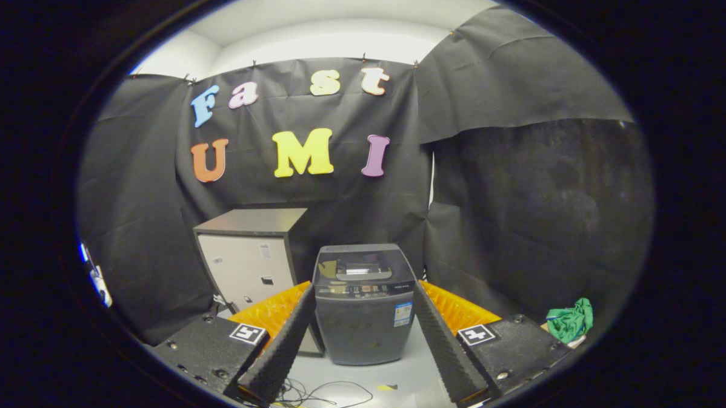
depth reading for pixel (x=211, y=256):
52.0 cm
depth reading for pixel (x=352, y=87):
103.9 cm
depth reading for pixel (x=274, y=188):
110.0 cm
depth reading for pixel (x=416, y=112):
111.1 cm
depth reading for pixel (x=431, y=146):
114.3 cm
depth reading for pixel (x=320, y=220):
120.2 cm
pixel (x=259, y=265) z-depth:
55.5 cm
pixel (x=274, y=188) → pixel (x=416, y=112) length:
105.9 cm
